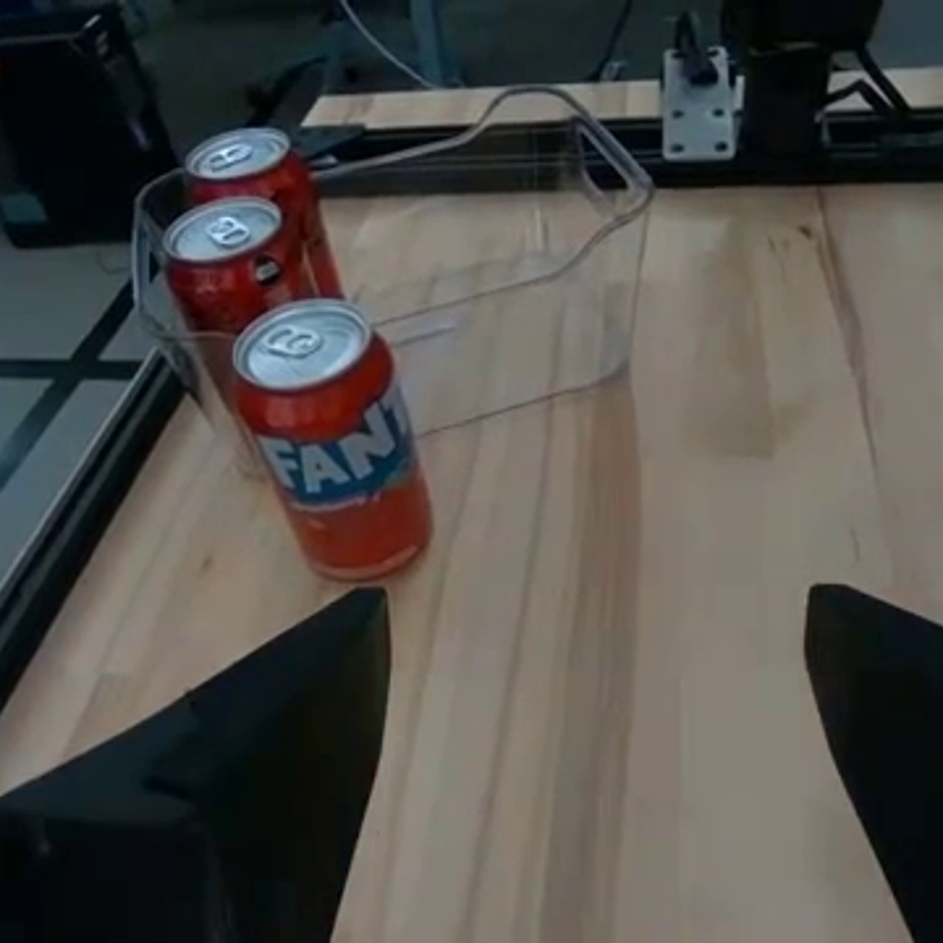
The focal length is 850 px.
- the red soda can at 234,271 fingertip range: 0.32 metres.
